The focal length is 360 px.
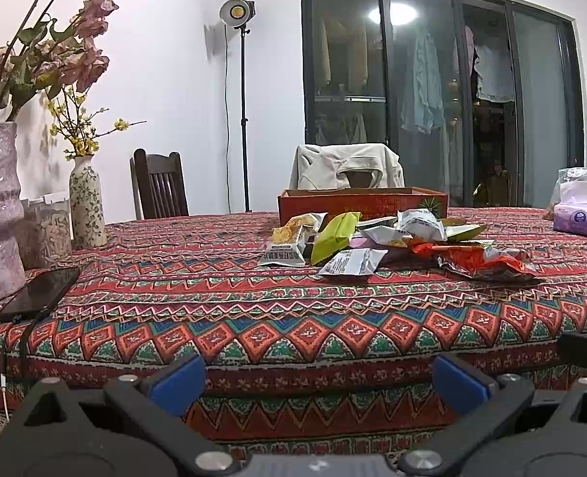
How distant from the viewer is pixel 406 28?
2251 mm

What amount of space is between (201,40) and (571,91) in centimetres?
279.6

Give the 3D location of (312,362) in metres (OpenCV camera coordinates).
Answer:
(0.013, 0.087, 0.242)

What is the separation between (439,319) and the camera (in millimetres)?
265

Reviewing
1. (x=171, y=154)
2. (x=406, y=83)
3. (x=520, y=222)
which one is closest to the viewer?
(x=520, y=222)

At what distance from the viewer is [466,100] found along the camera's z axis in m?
2.223

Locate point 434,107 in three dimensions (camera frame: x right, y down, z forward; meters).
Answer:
(1.120, -1.084, 2.611)

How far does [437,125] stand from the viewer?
8.684 ft

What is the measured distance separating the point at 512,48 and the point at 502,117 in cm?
97.8

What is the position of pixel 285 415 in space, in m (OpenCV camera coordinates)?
(-0.008, 0.128, 0.237)

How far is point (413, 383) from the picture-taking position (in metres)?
0.238

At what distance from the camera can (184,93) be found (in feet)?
5.107

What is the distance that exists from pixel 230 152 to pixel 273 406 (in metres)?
1.996

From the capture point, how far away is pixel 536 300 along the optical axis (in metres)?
0.281

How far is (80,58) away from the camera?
38.6cm

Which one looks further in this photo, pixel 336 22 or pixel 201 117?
pixel 336 22

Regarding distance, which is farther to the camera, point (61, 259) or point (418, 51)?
point (418, 51)

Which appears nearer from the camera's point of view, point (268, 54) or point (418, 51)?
point (268, 54)

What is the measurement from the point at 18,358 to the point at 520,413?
1.181ft

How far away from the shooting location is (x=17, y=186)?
398 mm

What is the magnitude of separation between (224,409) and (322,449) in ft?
0.261

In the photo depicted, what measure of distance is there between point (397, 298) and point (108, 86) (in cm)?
101.5

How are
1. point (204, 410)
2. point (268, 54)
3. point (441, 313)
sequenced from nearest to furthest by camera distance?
point (204, 410) < point (441, 313) < point (268, 54)
